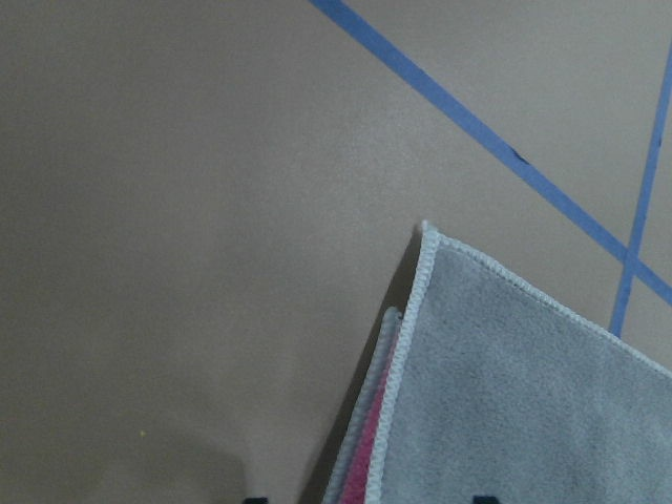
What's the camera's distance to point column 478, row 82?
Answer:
224 millimetres
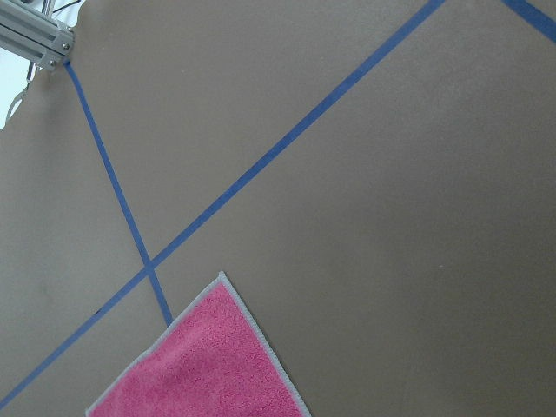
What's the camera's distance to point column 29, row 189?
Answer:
587 millimetres
